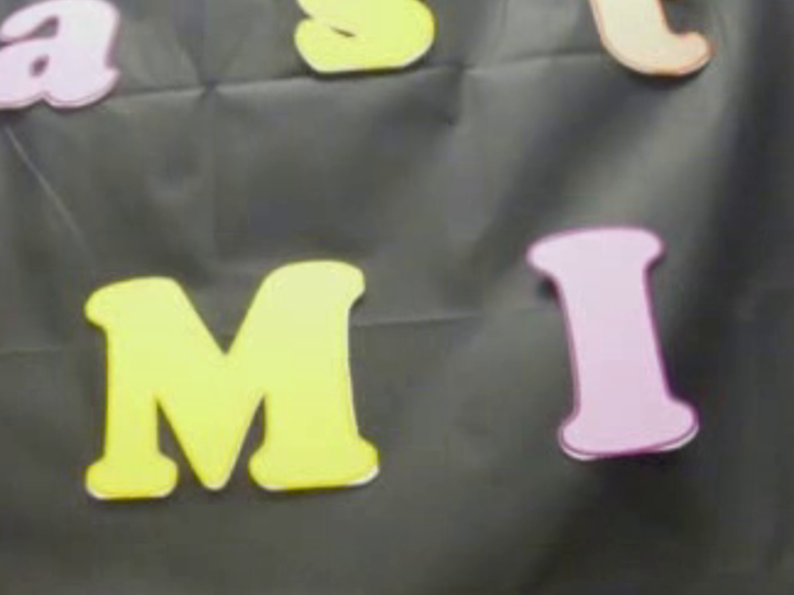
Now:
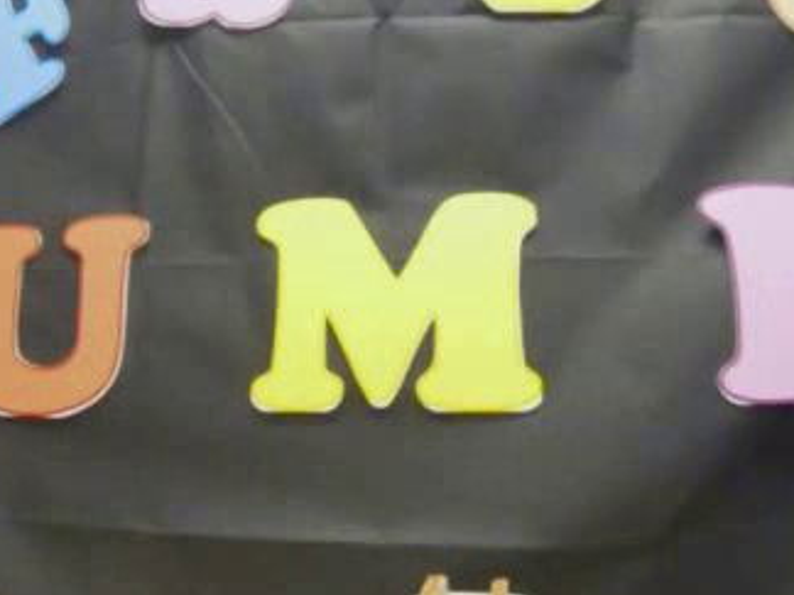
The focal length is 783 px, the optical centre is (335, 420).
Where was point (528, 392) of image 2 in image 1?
[362, 464]
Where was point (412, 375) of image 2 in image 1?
[245, 454]
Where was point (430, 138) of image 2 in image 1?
[256, 208]
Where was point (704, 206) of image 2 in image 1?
[535, 258]
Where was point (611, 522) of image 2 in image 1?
[459, 590]
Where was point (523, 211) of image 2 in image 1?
[350, 278]
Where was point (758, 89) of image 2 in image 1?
[591, 130]
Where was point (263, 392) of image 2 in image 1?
[98, 479]
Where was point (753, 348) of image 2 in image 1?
[593, 401]
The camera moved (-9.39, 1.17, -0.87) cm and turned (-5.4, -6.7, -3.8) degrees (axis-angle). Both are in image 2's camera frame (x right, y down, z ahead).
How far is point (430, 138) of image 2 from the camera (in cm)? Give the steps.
Match in image 1: (256, 208)
Lens distortion: too large to triangulate
Estimated depth: about 93.5 cm
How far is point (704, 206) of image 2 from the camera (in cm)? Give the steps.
Match in image 1: (535, 258)
Lens distortion: too large to triangulate
Estimated depth: about 86.3 cm
